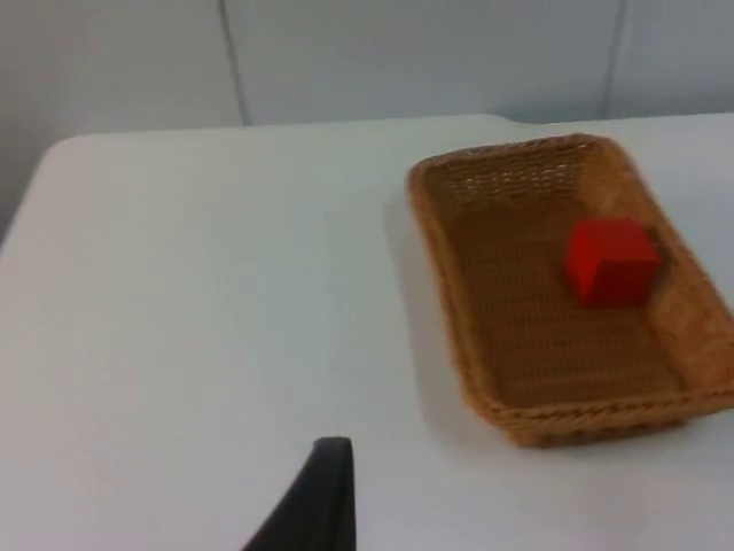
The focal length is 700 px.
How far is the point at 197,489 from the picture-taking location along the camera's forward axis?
0.46 metres

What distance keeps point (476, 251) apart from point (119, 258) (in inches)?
12.44

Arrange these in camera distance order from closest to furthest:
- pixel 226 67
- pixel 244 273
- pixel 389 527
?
pixel 389 527
pixel 244 273
pixel 226 67

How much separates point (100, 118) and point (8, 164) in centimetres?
13.0

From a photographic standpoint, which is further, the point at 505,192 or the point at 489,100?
the point at 489,100

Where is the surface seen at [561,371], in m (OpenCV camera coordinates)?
(0.140, 0.061, 0.519)

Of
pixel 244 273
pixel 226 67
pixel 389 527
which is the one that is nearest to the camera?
pixel 389 527

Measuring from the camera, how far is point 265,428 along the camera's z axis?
495 millimetres

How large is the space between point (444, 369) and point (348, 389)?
75 mm

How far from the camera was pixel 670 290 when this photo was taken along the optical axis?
522 mm

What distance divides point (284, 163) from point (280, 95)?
0.288 ft

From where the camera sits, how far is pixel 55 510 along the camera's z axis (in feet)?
1.49

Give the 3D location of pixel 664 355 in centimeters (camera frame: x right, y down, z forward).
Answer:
(21.8, 5.0, 52.7)

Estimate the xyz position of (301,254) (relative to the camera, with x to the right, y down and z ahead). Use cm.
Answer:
(-6.3, -3.0, 62.9)

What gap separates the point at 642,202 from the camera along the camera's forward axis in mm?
570

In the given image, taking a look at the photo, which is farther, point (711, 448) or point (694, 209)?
point (694, 209)

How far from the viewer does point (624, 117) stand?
817 millimetres

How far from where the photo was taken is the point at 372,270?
61.3 cm

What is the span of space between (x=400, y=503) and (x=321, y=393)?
0.10 meters

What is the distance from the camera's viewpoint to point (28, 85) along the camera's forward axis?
0.75 metres

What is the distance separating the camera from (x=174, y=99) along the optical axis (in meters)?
0.77

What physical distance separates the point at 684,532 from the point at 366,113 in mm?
534

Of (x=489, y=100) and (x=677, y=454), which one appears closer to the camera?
(x=677, y=454)
